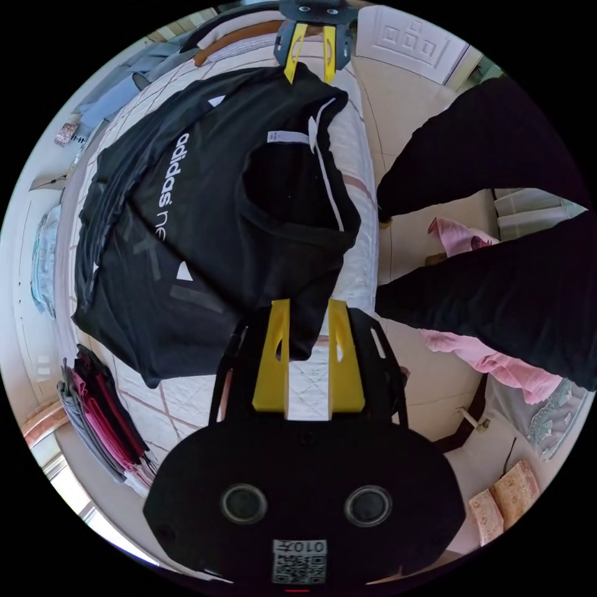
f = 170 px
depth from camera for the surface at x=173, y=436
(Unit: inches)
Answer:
about 8.1 inches
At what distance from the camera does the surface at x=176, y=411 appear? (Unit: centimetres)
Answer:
about 19.1 centimetres
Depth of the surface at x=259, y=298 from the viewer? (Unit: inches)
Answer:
about 5.8 inches
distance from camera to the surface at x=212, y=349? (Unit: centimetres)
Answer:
about 15.8 centimetres
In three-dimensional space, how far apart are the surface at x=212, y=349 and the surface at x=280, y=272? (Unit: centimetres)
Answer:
about 10.2 centimetres
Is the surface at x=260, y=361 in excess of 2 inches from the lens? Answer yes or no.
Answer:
yes
